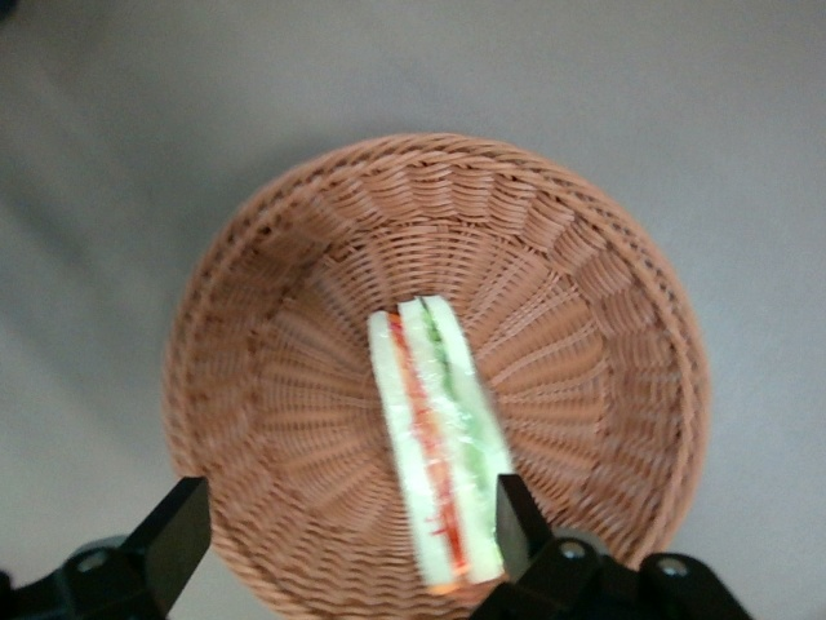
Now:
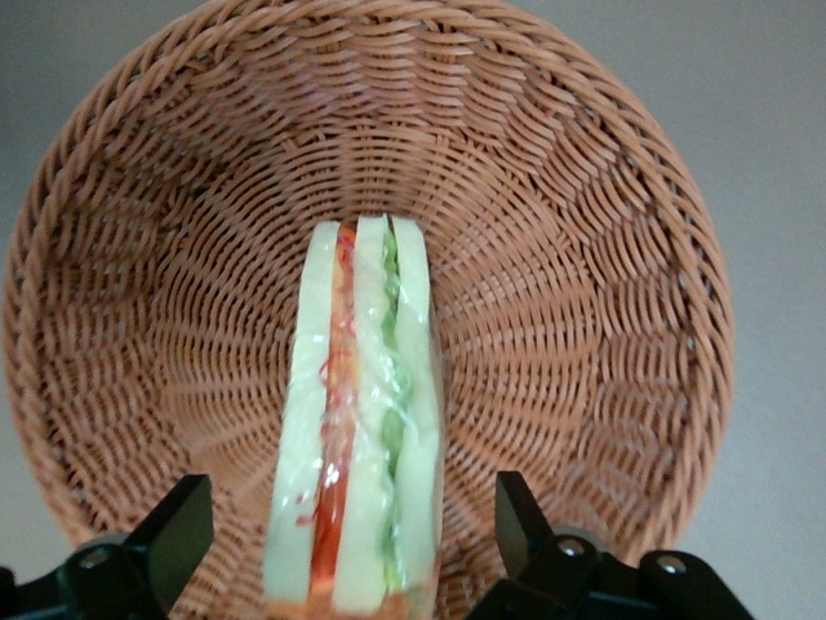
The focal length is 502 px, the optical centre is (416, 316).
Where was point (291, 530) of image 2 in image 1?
[428, 540]
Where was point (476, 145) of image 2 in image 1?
[469, 224]
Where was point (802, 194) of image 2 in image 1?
[724, 192]
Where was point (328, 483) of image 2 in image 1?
[443, 505]
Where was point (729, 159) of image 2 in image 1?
[662, 181]
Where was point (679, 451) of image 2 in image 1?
[680, 414]
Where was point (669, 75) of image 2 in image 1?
[598, 132]
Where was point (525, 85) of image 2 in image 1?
[495, 183]
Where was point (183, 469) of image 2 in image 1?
[311, 521]
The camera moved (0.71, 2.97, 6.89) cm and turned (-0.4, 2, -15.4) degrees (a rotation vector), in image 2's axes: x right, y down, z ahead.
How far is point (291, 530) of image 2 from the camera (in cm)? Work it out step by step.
Match in image 1: (428, 540)
Lens distortion: small
Without the rotation = (428, 540) rotated by (0.4, -2, 15.4) degrees = (351, 529)
Shift in x = 351 - 291 = 60 px
Pixels from centre = 351 - 416 = -65 px
Depth = (focal length × move right - pixels from centre × move ahead) / shift = (502 × 0.71 - (-65) × 6.89) / 60 = (356.42 - (-447.85)) / 60 = 804.27 / 60 = 13.4 cm
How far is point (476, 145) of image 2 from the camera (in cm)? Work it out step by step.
Match in image 1: (469, 224)
Lens distortion: small
Without the rotation = (469, 224) rotated by (0.4, -2, 15.4) degrees = (475, 236)
Shift in y = 236 - 145 = 91 px
Pixels from centre = 236 - 316 = -80 px
Depth = (focal length × move down - pixels from centre × move ahead) / shift = (502 × 2.97 - (-80) × 6.89) / 91 = (1490.94 - (-551.2)) / 91 = 2042.14 / 91 = 22.4 cm
